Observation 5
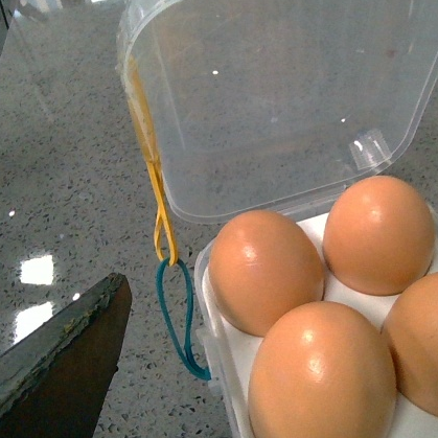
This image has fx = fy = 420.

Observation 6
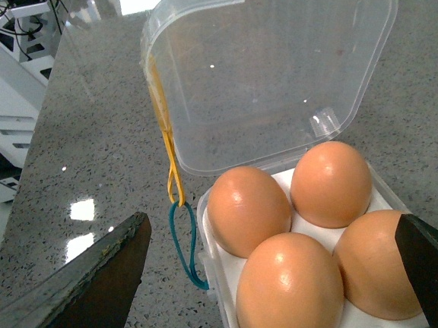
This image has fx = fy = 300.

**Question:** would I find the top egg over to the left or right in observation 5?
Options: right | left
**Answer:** right

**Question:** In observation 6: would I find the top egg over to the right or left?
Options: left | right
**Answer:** right

